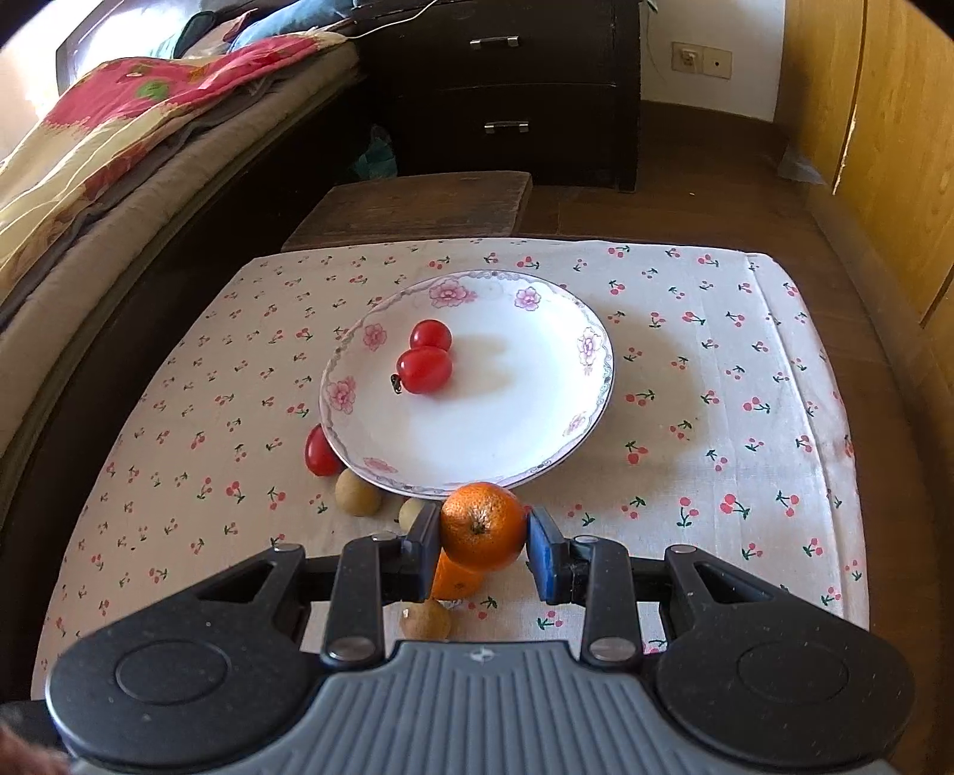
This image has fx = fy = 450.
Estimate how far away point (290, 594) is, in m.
0.073
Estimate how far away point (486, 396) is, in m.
0.287
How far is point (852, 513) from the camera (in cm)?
19.4
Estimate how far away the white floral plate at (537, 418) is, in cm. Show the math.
Actual size ≈ 18.3 cm
Opposite edges: (319, 407), (613, 358)
Apparent size = √((613 - 319)² + (407 - 358)²) = 298 px
Depth = focal length × actual size / apparent size = 450 × 18.3 / 298 = 27.6 cm
